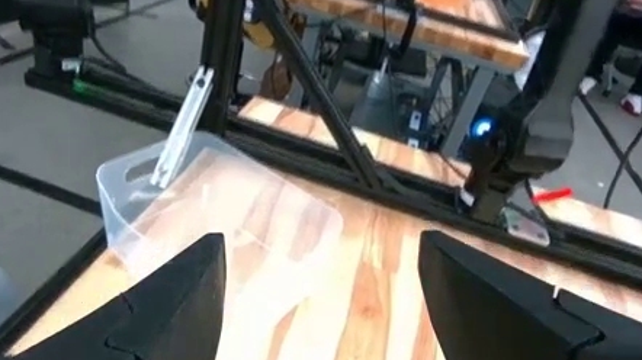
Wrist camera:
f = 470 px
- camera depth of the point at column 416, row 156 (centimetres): 73.3
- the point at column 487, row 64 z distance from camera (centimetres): 149.3
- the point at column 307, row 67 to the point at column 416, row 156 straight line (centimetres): 26.7
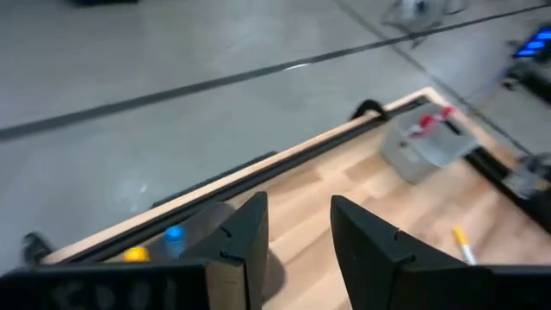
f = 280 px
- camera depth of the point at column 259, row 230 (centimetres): 7.7
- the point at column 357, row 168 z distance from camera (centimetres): 58.6
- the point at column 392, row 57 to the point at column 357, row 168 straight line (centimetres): 257.4
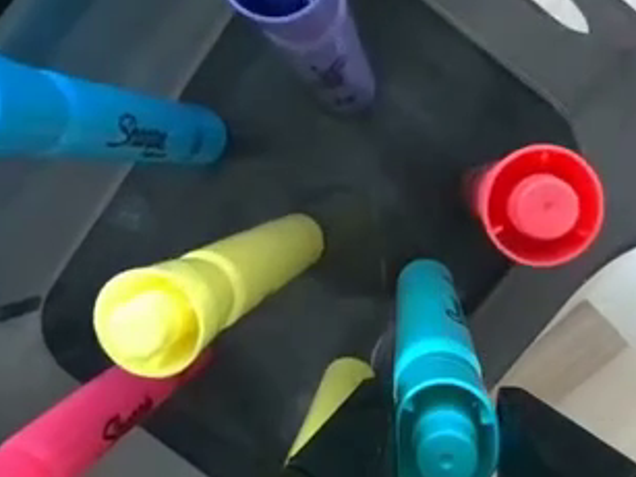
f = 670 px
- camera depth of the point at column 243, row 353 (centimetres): 23.8
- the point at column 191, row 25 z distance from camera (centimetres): 22.7
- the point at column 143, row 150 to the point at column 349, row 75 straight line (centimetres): 5.3
